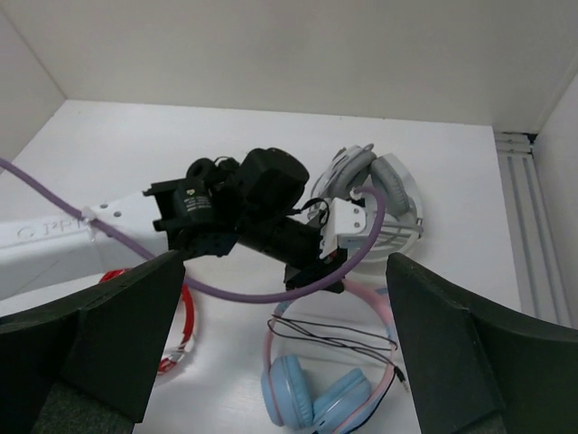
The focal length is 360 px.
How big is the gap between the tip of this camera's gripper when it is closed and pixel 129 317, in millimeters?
64

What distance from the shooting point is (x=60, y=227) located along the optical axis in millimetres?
308

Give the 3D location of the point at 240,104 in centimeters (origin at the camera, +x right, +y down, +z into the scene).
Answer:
(-13.7, -26.8, 86.5)

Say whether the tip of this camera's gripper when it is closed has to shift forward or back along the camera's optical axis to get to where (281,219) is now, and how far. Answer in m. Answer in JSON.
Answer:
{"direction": "forward", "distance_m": 0.258}

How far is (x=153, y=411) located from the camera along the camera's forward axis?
19.87 inches

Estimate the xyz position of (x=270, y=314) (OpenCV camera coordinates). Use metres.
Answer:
(-0.043, 0.161, 0.573)

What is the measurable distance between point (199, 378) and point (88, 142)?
2.122 ft

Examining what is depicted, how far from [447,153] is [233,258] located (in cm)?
48.7

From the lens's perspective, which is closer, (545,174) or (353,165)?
(353,165)

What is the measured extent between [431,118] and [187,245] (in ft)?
2.111

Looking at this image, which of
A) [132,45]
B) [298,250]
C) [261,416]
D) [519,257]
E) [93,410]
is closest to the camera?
[93,410]

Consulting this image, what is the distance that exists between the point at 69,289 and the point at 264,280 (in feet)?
1.159

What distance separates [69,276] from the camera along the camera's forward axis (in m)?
0.321

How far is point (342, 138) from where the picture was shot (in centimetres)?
78.9

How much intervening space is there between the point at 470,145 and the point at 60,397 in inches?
32.07

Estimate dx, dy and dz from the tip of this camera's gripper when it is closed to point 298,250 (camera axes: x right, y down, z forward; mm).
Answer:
(8, 25, 282)

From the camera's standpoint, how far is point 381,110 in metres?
0.798

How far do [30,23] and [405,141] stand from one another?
2.888 ft

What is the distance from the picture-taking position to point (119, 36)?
0.772 m

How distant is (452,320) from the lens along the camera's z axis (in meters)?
0.087

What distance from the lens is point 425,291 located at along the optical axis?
10.4 centimetres

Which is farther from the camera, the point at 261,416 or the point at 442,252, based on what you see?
the point at 442,252

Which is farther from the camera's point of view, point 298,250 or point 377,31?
point 377,31

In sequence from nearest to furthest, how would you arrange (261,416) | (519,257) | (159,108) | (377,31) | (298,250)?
(298,250) < (261,416) < (519,257) < (377,31) < (159,108)

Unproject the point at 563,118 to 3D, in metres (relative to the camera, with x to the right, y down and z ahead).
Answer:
(0.509, -0.182, 0.669)

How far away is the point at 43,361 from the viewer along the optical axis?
0.069 m

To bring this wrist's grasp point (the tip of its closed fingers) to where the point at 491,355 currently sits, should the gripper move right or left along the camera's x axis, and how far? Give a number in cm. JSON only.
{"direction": "right", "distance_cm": 4.4}
